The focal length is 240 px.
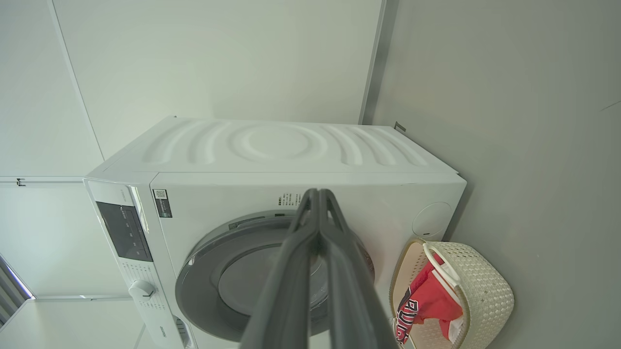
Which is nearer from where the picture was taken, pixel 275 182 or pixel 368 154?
pixel 275 182

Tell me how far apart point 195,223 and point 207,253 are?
5.9 cm

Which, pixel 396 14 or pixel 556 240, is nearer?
pixel 556 240

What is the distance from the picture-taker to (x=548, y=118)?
391 millimetres

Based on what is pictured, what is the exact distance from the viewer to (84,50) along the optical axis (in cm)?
72.2

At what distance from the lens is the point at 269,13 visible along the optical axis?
2.508 feet

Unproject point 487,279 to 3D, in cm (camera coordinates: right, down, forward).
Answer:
(32.8, 19.7, 42.7)

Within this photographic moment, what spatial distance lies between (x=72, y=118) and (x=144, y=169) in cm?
68.2

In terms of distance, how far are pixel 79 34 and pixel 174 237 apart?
2.467ft

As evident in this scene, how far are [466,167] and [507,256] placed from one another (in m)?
0.208

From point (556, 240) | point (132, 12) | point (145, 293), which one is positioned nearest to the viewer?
point (556, 240)

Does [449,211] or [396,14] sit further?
[396,14]

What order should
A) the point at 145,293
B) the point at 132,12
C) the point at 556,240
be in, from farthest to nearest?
the point at 132,12
the point at 145,293
the point at 556,240

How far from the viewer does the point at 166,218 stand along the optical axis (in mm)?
418

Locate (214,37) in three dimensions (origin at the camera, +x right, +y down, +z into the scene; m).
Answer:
(-0.306, -0.441, 0.775)

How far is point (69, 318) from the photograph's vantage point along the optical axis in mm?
1094

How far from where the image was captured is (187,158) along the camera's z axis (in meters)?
0.440

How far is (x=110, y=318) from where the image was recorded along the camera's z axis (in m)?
1.121

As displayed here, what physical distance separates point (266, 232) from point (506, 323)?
48.9cm

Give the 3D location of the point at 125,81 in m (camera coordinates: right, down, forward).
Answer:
(-0.613, -0.306, 0.791)

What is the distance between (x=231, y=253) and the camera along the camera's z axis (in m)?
0.455

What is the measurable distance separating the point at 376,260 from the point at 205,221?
402mm

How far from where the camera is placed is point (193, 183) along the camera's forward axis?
398mm
